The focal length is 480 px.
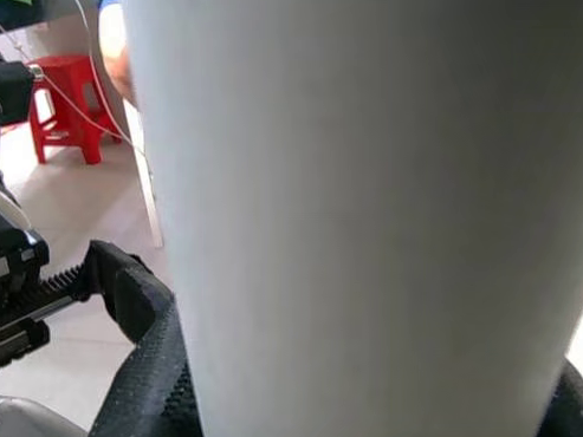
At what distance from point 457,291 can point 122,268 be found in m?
0.160

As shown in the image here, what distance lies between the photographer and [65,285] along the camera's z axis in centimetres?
19.2

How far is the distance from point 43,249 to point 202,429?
0.441 feet

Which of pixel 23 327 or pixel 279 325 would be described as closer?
pixel 279 325

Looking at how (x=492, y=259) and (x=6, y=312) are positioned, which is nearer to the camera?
(x=492, y=259)

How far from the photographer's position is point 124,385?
0.214 feet

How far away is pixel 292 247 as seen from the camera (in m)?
0.047

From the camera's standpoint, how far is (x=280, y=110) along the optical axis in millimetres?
43

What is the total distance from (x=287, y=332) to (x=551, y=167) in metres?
0.030

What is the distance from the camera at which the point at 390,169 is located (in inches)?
1.67

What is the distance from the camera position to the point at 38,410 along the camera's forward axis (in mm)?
334

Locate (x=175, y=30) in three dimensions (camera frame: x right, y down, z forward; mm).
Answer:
(-11, -17, 44)

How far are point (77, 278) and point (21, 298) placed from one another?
0.083 feet

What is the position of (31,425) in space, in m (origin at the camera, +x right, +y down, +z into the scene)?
(-0.178, 0.142, 0.318)

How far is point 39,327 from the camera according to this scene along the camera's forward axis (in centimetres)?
18.1

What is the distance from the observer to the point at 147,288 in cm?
17.2
